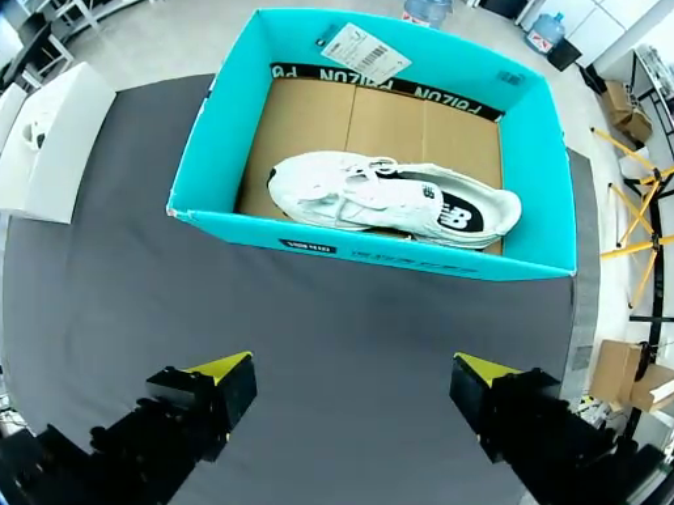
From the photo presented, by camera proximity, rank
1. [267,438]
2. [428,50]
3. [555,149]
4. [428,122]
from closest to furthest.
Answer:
[555,149]
[428,50]
[267,438]
[428,122]

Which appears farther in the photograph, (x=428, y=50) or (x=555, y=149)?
(x=428, y=50)

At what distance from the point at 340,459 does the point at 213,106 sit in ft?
1.573

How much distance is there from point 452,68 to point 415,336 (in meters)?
0.382

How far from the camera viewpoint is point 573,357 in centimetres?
34.6

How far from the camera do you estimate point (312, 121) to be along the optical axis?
0.377 metres

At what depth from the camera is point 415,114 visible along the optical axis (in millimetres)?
385

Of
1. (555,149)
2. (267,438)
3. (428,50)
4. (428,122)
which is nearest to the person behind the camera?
(555,149)

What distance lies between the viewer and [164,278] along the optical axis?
34.8 centimetres

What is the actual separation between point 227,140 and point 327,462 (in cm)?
45.4

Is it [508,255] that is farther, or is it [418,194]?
[508,255]

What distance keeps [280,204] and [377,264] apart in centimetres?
14.6

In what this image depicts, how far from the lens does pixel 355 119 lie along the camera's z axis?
1.249 feet

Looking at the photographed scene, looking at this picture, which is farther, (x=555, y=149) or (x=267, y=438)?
(x=267, y=438)

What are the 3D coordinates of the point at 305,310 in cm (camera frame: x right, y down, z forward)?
(-4.1, 7.5, 34.9)

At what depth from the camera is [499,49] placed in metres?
0.440

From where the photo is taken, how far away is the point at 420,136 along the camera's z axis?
380mm

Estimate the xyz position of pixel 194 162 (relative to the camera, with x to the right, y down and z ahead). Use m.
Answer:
(-0.136, -0.084, 0.226)

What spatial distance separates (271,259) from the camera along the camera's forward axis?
35.6 cm

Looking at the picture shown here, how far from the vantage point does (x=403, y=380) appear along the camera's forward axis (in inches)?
13.38

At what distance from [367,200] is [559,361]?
1.473ft

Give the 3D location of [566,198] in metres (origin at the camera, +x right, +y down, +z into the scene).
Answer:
(0.257, -0.064, 0.227)

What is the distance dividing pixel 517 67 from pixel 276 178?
14.11 inches
